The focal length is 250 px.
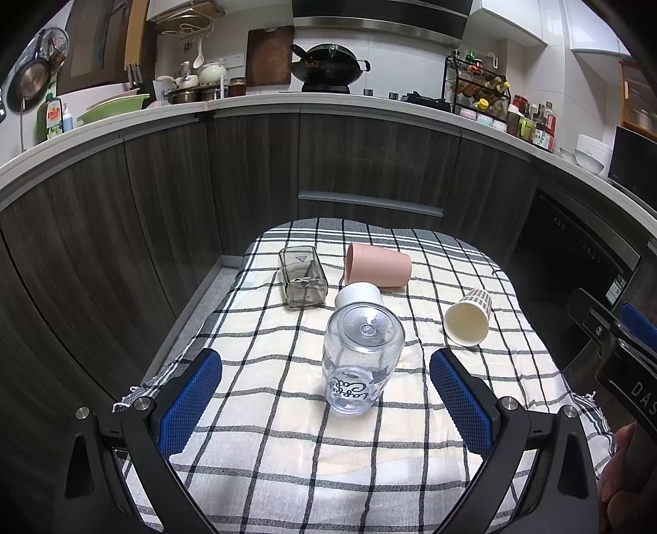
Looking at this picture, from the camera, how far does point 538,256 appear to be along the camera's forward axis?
2.433 ft

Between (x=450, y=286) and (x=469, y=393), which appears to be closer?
(x=469, y=393)

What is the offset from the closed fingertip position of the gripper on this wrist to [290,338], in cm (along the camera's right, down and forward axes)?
(-4.8, 4.7, 20.5)

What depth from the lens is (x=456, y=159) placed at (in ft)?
2.533

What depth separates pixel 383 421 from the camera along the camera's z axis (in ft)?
0.806

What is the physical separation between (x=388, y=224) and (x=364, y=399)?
2.808 feet

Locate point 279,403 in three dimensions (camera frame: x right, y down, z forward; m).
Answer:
(-0.053, 0.141, 0.257)

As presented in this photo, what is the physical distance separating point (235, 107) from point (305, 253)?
2.429ft

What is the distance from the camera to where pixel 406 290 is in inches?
17.11

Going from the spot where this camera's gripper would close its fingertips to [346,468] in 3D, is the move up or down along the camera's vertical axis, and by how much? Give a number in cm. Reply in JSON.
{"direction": "down", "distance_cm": 15.7}

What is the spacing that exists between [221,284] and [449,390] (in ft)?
3.819

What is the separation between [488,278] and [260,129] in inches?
34.32

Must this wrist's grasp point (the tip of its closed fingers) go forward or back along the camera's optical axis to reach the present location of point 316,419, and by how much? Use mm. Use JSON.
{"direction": "forward", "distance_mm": 115}

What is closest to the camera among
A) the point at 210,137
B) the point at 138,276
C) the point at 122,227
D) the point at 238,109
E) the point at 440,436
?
the point at 440,436

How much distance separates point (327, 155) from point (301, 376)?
787 mm

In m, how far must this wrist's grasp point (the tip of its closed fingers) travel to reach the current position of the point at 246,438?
0.179

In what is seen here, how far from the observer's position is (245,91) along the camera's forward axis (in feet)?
3.413

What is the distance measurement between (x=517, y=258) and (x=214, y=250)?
4.542 ft

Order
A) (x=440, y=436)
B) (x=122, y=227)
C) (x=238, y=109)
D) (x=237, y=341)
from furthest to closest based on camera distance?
(x=238, y=109)
(x=122, y=227)
(x=237, y=341)
(x=440, y=436)

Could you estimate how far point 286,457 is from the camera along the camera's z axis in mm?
206

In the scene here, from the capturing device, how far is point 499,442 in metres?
0.047

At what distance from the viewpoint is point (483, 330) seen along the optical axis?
0.998 ft

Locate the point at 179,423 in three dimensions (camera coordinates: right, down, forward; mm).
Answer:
(-50, 49, 65)

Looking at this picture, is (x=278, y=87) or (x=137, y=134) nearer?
(x=137, y=134)

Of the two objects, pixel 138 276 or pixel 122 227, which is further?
pixel 138 276

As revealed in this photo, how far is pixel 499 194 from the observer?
81.1cm

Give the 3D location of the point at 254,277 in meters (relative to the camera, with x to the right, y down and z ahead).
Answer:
(-0.126, -0.002, 0.437)
